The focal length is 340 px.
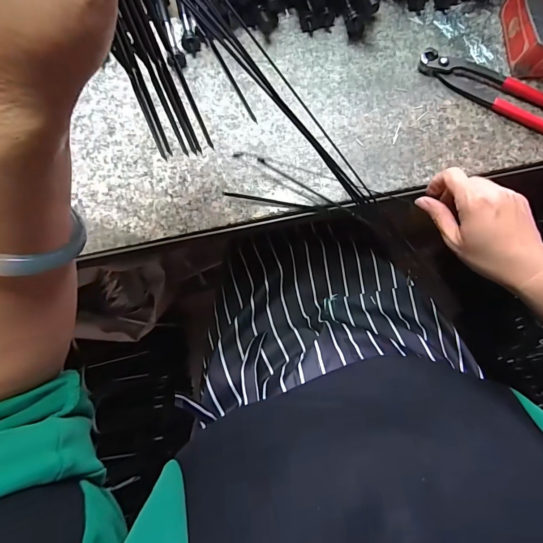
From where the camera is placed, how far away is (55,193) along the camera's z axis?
17.6cm

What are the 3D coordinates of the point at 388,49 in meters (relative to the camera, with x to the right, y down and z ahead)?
(0.134, -0.255, 0.348)

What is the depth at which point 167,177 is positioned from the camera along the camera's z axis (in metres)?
0.36

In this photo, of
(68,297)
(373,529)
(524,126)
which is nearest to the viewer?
(373,529)

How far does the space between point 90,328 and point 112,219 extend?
0.49m

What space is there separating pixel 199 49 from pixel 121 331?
24.57 inches

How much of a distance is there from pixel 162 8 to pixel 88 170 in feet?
0.66

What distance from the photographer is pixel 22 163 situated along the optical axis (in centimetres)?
14.8

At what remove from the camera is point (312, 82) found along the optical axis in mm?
355

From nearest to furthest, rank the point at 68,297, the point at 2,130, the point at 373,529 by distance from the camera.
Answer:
the point at 2,130 < the point at 373,529 < the point at 68,297

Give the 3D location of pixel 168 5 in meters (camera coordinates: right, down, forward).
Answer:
(-0.118, -0.310, 0.380)

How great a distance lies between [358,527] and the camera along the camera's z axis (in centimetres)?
21.2

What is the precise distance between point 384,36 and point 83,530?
1.585 ft

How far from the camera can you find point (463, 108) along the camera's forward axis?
332mm

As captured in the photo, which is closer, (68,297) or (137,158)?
(68,297)

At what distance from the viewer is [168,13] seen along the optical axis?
14.82 inches

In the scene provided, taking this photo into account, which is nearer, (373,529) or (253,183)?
(373,529)

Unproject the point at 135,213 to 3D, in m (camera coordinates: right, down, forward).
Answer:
(-0.134, -0.063, 0.364)

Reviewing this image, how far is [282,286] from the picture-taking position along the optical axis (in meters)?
0.49

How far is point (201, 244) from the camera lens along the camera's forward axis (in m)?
0.94

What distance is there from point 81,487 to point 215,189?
0.25 metres

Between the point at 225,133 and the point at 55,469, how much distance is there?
0.30 metres

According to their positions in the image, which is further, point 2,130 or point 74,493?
point 74,493
